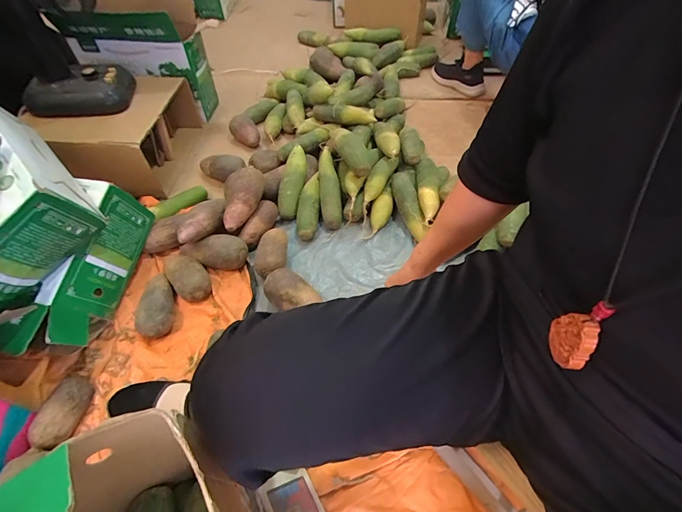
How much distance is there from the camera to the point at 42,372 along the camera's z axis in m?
0.663

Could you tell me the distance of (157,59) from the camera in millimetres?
1073

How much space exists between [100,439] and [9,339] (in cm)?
51.6

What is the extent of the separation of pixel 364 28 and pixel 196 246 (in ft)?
4.117

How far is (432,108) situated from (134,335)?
46.79 inches

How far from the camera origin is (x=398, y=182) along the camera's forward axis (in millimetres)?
901

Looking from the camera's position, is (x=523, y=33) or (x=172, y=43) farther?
(x=172, y=43)

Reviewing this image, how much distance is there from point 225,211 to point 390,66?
3.266 ft

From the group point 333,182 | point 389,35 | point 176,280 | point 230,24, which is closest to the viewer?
point 176,280

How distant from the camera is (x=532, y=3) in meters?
0.884

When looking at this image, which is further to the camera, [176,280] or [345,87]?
[345,87]

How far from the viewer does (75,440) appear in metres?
0.279

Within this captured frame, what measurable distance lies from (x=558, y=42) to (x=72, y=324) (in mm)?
811

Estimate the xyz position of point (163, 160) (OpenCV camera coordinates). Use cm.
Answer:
(-55.2, -29.4, 108.4)

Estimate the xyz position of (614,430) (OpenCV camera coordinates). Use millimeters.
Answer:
(188, 119, 240)

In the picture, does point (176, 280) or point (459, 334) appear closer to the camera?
point (459, 334)

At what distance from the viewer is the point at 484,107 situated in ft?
4.309

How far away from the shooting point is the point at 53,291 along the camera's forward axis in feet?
2.114

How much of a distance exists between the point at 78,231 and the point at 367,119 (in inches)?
31.22

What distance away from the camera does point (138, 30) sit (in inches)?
40.36

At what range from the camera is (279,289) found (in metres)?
0.710

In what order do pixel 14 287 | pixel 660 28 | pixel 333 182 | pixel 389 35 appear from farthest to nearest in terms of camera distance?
pixel 389 35, pixel 333 182, pixel 14 287, pixel 660 28

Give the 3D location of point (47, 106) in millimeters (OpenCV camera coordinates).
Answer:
(-759, -387, 903)
